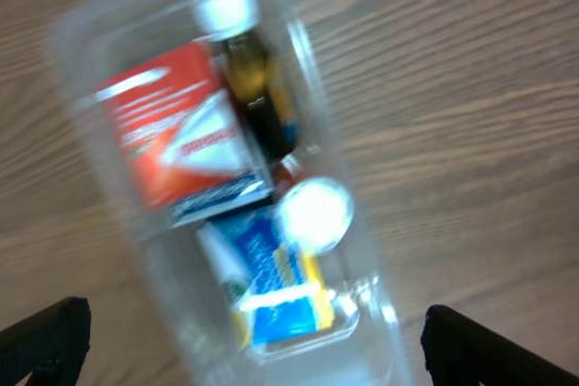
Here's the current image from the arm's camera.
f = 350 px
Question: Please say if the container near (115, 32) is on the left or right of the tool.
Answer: Left, as far as I can tell.

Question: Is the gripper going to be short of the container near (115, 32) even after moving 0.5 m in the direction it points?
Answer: No.

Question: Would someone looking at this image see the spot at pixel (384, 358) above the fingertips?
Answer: No.

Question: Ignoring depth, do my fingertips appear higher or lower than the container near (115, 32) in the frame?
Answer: In the frame, the fingertips appear lower than the container near (115, 32).

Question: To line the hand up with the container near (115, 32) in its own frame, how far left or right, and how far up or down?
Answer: You'd move 0.113 m to the left and 0.067 m up.

